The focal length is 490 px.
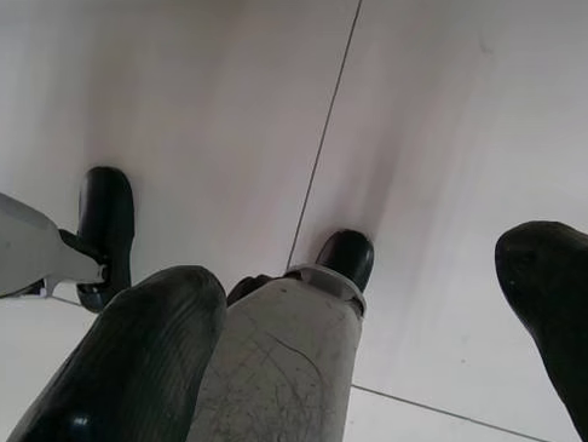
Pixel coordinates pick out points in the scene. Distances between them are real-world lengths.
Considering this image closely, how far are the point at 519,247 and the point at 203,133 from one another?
22.49 inches

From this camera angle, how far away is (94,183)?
2.073 ft

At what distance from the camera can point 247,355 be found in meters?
0.15

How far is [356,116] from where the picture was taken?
1.972 feet

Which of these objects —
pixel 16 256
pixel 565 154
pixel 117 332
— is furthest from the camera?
pixel 565 154

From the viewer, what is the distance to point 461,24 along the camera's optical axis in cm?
57.9

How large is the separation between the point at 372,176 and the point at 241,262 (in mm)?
199

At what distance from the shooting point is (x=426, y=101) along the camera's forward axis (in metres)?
0.59

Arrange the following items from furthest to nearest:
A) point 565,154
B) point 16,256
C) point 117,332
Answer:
point 565,154
point 16,256
point 117,332

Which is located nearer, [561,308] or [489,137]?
[561,308]

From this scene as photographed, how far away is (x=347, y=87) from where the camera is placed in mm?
601

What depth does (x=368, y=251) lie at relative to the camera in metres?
0.59

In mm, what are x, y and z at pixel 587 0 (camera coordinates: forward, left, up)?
(562, -348, 262)

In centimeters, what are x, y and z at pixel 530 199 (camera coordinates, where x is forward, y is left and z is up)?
(57.6, -28.6, 2.7)

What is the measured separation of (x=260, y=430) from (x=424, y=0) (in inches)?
22.94

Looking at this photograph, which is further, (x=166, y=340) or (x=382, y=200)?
(x=382, y=200)

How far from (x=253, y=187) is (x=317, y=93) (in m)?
0.14

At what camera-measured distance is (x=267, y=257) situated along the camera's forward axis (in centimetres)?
62.5

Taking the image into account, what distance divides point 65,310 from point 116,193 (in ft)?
0.60

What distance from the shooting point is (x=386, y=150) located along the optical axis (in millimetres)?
598

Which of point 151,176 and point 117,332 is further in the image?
point 151,176

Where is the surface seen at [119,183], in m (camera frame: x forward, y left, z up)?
(0.636, 0.224, 0.048)

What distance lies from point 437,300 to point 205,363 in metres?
0.55
